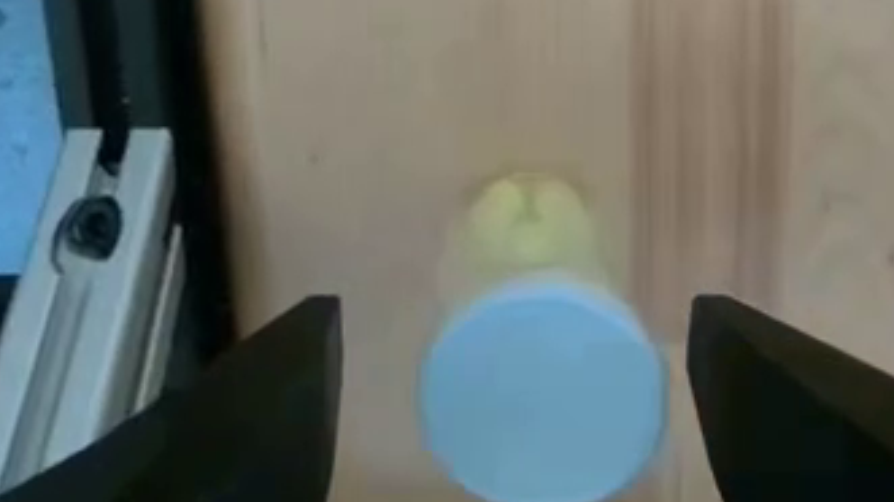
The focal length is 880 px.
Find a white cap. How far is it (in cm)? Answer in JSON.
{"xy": [541, 387], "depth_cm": 9.1}
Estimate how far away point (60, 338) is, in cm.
13.9
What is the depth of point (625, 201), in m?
0.151
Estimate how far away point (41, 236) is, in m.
0.147
